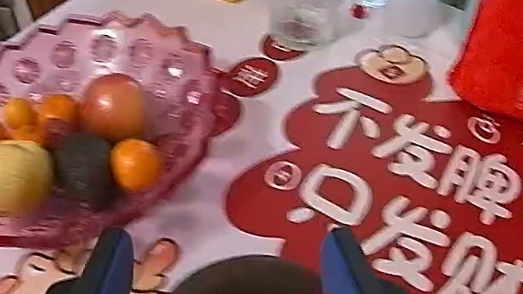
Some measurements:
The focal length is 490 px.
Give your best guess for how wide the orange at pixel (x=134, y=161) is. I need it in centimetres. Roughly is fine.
4 centimetres
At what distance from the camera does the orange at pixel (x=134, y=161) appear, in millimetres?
360 millimetres
